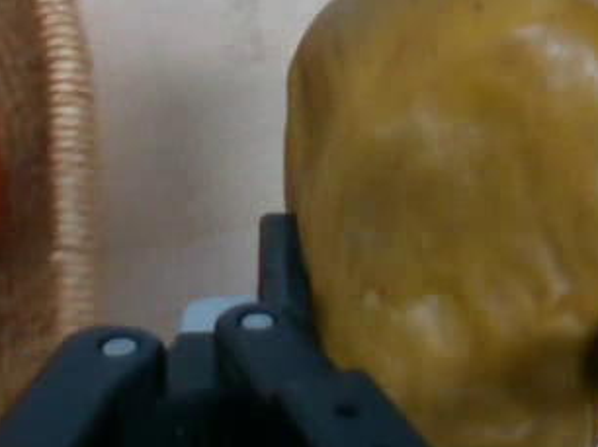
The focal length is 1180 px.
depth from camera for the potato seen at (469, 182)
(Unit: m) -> 0.157 m.
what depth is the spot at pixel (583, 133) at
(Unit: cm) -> 15.5 cm.
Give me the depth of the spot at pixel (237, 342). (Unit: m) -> 0.144 m.
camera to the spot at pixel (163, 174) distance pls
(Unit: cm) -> 34.8 cm.
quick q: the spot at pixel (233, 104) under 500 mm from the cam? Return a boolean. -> True
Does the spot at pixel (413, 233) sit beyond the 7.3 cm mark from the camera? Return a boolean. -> True
